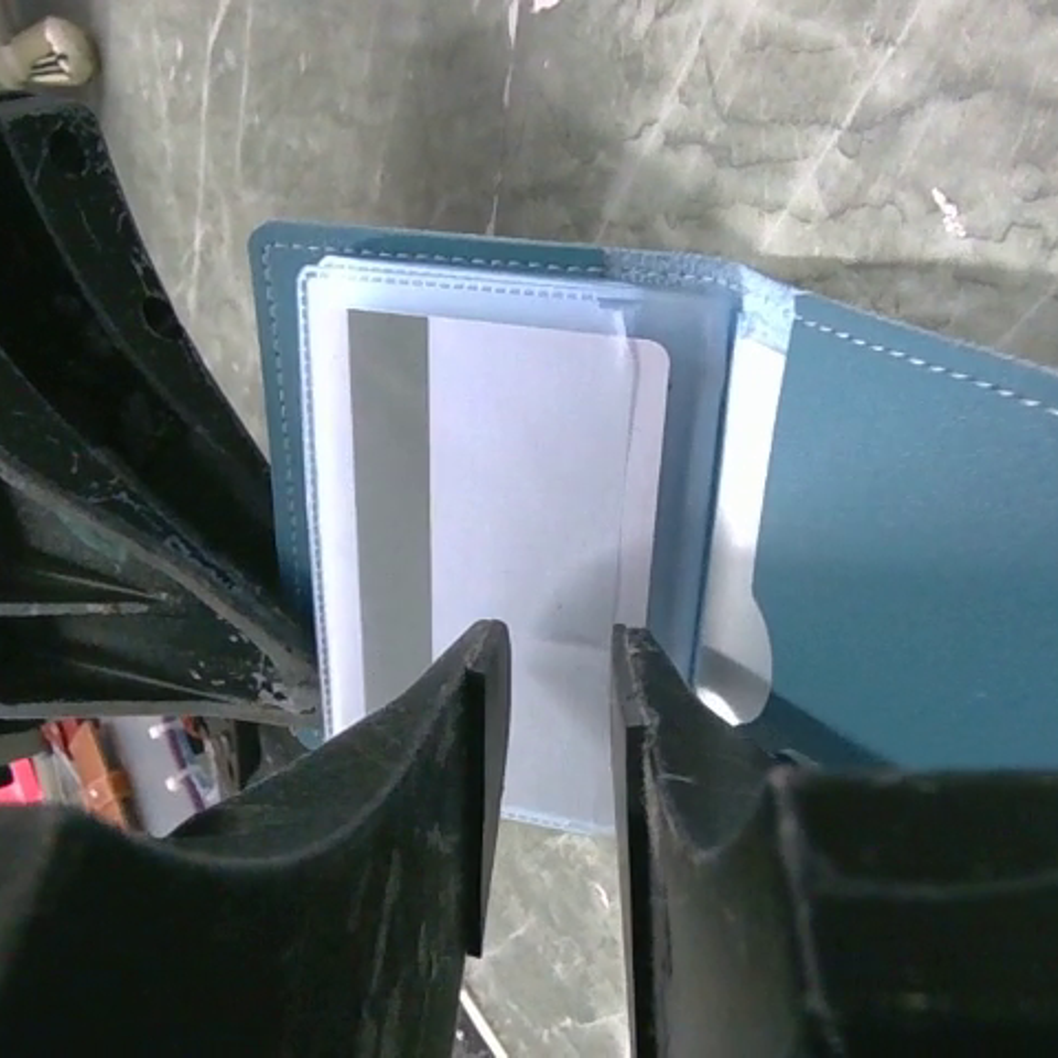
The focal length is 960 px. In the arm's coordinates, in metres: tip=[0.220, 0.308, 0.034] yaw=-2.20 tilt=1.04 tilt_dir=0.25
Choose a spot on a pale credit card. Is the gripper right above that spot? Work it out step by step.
Pale credit card: at (527, 486)
Spot straight below the gripper: (560, 644)
Error right in the image ~ -0.004 m
Error up in the image ~ 0.026 m
Image right, in the arm's axes = (cos(yaw), sin(yaw)) = (cos(-2.20), sin(-2.20)) = (-0.589, -0.808)
Image up, in the arm's axes = (-sin(yaw), cos(yaw)) = (0.808, -0.589)
Move = error right * image right + error up * image up = -0.004 * (-0.589, -0.808) + 0.026 * (0.808, -0.589) = (0.023, -0.012) m
New position = tip + move = (0.220, 0.308) + (0.023, -0.012) = (0.243, 0.296) m
Distance to move = sqrt(0.023**2 + (-0.012)**2) = 0.026 m
Lined up (within 0.02 m)? 0.026 >= 0.02, so no
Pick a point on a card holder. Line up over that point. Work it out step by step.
Card holder: at (968, 552)
Spot straight below the gripper: (560, 644)
Error right in the image ~ 0.056 m
Error up in the image ~ 0.026 m
Image right, in the arm's axes = (cos(yaw), sin(yaw)) = (cos(-2.20), sin(-2.20)) = (-0.589, -0.808)
Image up, in the arm's axes = (-sin(yaw), cos(yaw)) = (0.808, -0.589)
Move = error right * image right + error up * image up = 0.056 * (-0.589, -0.808) + 0.026 * (0.808, -0.589) = (-0.012, -0.061) m
New position = tip + move = (0.220, 0.308) + (-0.012, -0.061) = (0.208, 0.247) m
Distance to move = sqrt((-0.012)**2 + (-0.061)**2) = 0.062 m
Lined up to begin with (within 0.02 m)? 0.062 >= 0.02, so no
